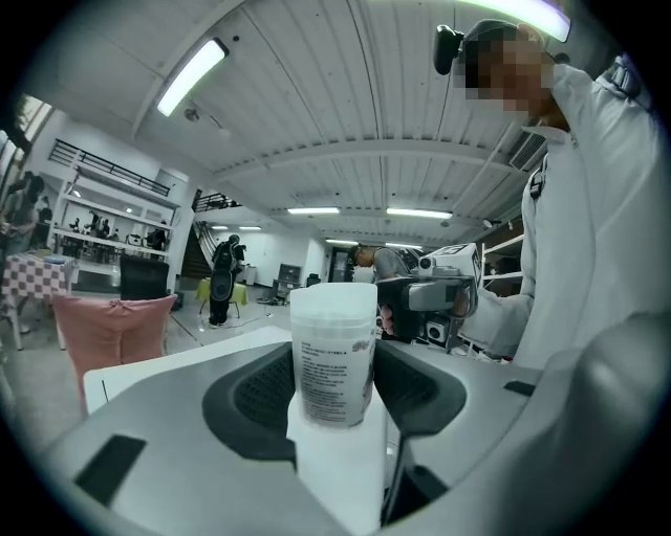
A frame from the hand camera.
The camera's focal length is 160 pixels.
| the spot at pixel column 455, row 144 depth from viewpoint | 1.41 m. |
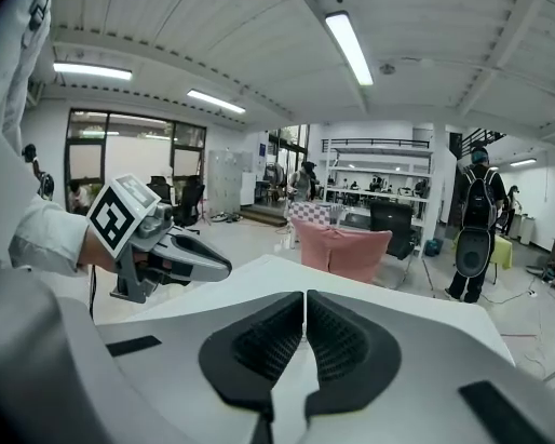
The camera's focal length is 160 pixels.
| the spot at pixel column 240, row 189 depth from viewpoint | 5.13 m. |
